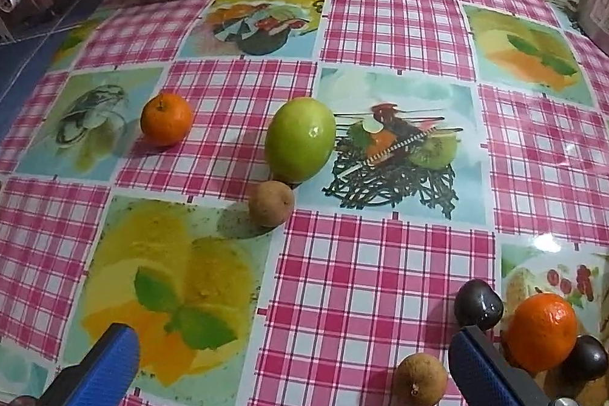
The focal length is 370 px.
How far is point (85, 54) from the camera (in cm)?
31.3
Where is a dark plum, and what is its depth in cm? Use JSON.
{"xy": [477, 306], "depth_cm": 16.0}
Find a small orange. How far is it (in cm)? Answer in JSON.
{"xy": [165, 119], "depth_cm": 22.5}
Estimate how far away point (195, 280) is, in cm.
20.2
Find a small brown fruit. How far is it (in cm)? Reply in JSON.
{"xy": [415, 380], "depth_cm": 14.6}
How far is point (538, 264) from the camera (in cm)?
18.3
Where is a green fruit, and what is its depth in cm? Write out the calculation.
Position in the image: (300, 139)
Endpoints: (282, 182), (316, 99)
Size in pixels = √((316 - 282)² + (182 - 99)²) = 90 px
Actual size ≈ 5.1 cm
Distance from the camera = focal length × actual size / size in pixels = 370 × 5.1 / 90 = 21.0 cm
